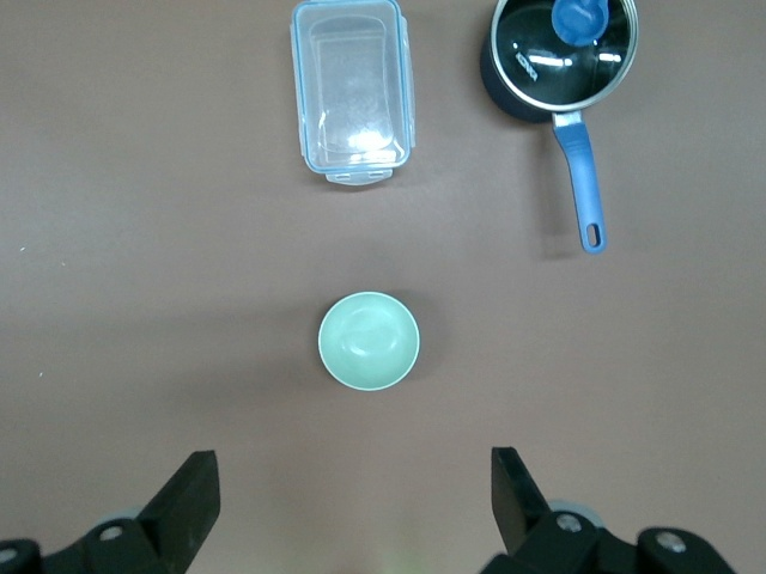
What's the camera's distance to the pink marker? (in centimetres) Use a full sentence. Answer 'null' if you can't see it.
null
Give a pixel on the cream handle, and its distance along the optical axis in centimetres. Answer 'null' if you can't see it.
null
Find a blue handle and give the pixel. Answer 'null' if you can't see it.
x=579, y=170
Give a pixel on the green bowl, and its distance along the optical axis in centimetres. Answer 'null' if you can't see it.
x=369, y=341, 65.7 cm
